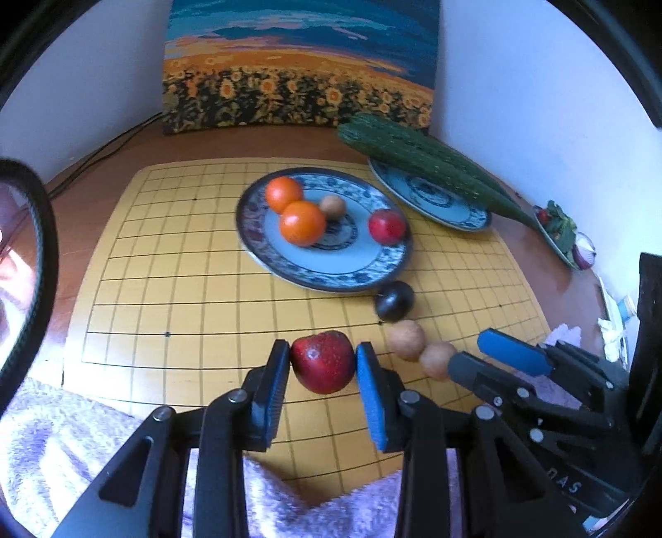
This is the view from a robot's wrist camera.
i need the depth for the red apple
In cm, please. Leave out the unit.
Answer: 10.7
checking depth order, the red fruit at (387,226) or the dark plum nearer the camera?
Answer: dark plum
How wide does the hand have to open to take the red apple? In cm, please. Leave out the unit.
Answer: 2.9
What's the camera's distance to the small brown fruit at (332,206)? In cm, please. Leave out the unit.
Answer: 19.8
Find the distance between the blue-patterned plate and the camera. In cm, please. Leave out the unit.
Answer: 18.7
